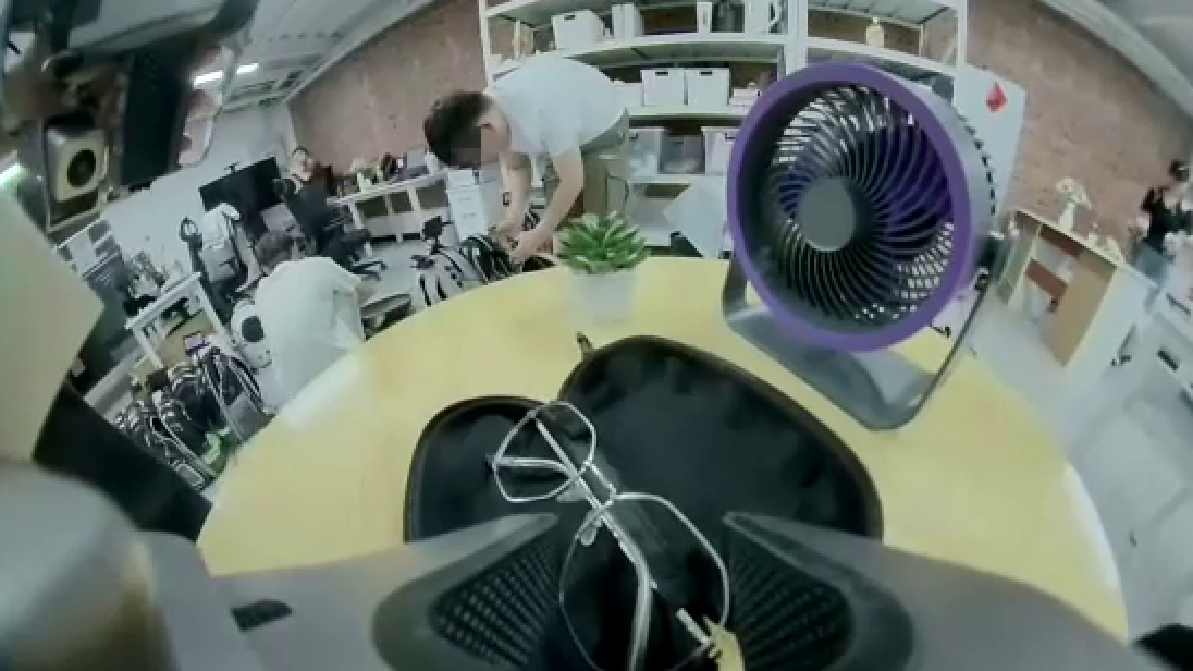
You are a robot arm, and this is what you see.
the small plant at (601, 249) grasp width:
7 centimeters
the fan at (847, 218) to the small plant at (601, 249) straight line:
16 centimeters
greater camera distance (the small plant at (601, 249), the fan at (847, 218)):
the small plant
